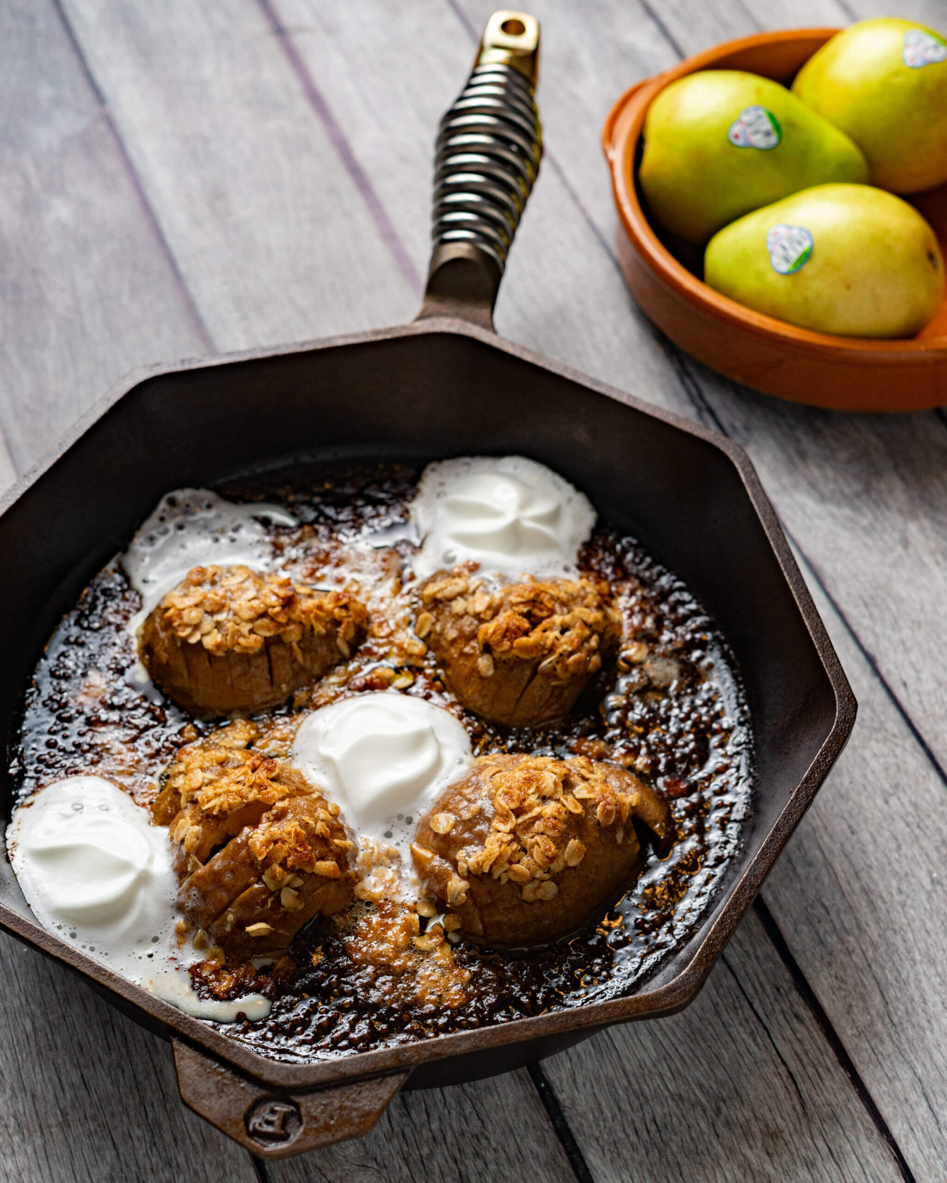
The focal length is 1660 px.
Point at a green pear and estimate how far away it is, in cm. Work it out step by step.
Location: (735, 150)
Edge pixels: (641, 165), (846, 136)
Apparent size = sqrt((846 - 641)^2 + (165 - 136)^2) = 207 px
Physical size ≈ 9.0 cm
Depth = focal length * physical size / apparent size = 1660 * 9.0 / 207 = 72.2 cm
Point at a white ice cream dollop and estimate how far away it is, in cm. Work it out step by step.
Location: (109, 887)
Edge pixels: (33, 795), (220, 1020)
Apparent size = sqrt((220 - 33)^2 + (1020 - 795)^2) = 293 px
Physical size ≈ 9.6 cm
Depth = focal length * physical size / apparent size = 1660 * 9.6 / 293 = 54.4 cm
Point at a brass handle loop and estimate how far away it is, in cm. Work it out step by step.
Location: (484, 170)
Edge pixels: (456, 315), (515, 12)
Apparent size = sqrt((515 - 456)^2 + (315 - 12)^2) = 309 px
Physical size ≈ 12.1 cm
Depth = focal length * physical size / apparent size = 1660 * 12.1 / 309 = 65.0 cm
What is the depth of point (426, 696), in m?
0.607
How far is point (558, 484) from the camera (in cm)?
66.4
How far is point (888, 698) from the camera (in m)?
0.659
